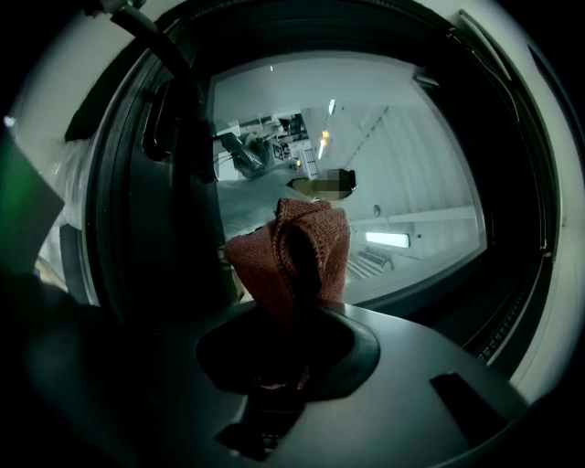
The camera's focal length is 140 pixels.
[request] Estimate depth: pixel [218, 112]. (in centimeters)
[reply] 39.5 centimetres
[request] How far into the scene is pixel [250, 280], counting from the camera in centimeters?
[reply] 8.8 centimetres
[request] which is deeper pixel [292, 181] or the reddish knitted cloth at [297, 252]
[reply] pixel [292, 181]
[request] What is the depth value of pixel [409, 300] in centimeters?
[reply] 19.1 centimetres
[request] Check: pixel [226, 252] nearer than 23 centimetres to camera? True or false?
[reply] true
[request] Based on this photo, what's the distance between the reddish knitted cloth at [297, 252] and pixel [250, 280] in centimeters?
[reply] 3.7 centimetres
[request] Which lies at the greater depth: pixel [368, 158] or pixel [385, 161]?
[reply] pixel [368, 158]
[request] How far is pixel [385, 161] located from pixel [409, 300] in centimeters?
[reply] 253.0 centimetres
